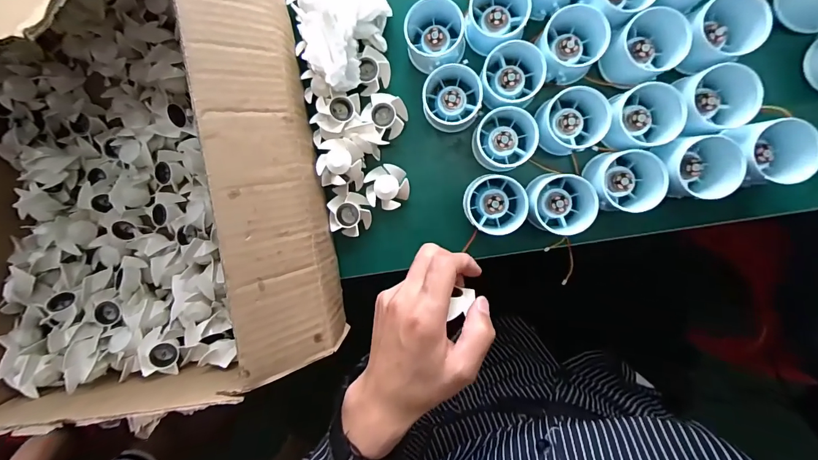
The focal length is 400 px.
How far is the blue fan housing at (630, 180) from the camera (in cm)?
34.7
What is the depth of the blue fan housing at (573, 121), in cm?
35.3
